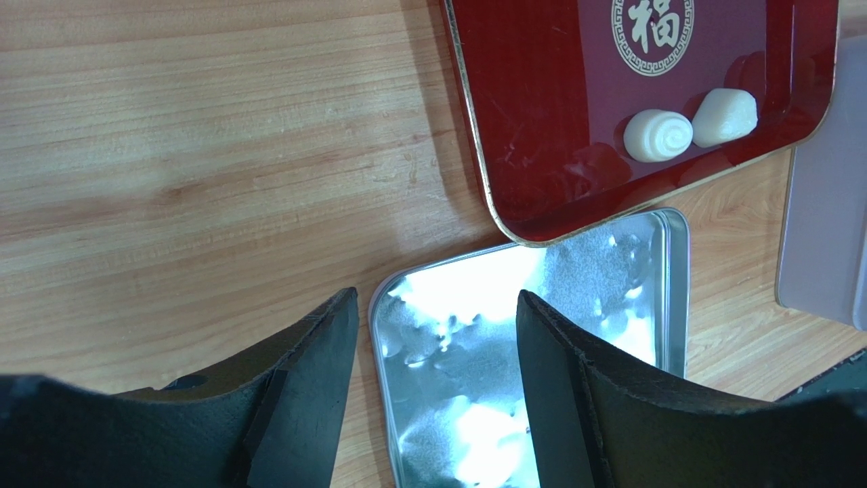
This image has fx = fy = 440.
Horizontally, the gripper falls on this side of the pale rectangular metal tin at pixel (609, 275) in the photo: left
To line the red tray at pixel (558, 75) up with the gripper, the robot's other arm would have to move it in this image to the left.
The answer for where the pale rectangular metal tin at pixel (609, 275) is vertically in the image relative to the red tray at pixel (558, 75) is down.
